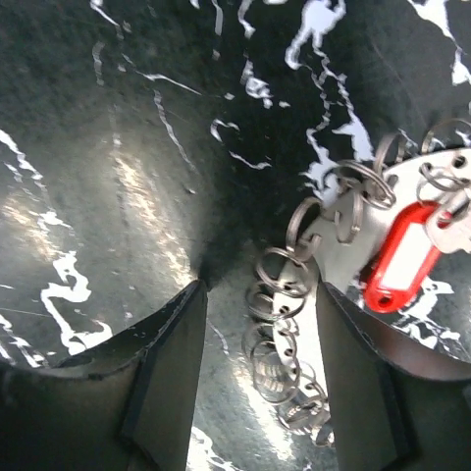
Input: What's the remaining forward stroke to the small red key tag seen at (408, 255)?
Output: Approx. 0.2 inches.
Input: How far forward must the end effector still travel before its fingertips draw even with the silver key seen at (469, 235)?
Output: Approx. 0.4 inches.
Input: Check whether the end effector's approach axis comes within 2 inches of the silver key seen at (469, 235). (yes/no)
Output: No.
Input: How far across, left or right, is the small red key tag seen at (408, 255) from the jaws?
Output: Right by 2.2 inches.
